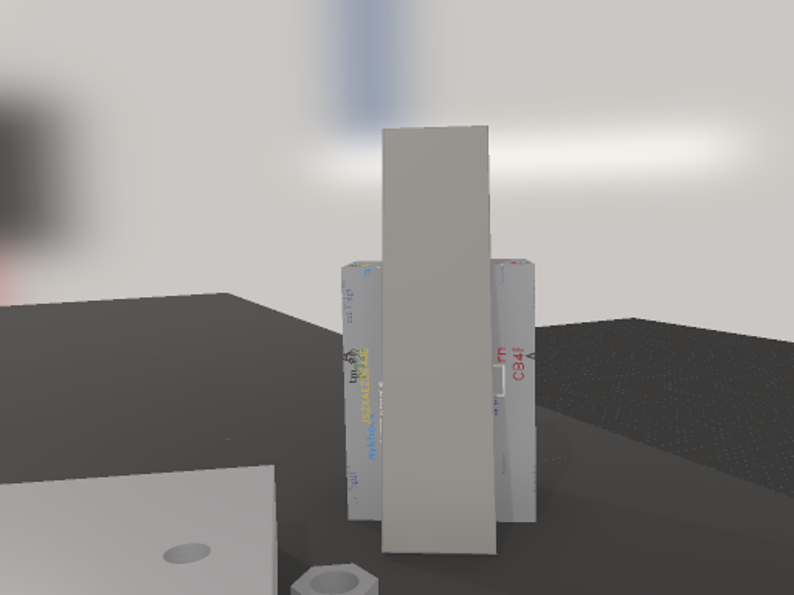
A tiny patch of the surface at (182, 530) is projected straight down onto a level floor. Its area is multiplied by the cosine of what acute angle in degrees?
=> 0°
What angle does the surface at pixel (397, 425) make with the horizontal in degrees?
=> 76°
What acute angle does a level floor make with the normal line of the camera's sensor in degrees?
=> 6°
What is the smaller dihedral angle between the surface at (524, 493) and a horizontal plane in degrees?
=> 90°
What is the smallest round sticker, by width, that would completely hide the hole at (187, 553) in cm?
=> 1.4 cm
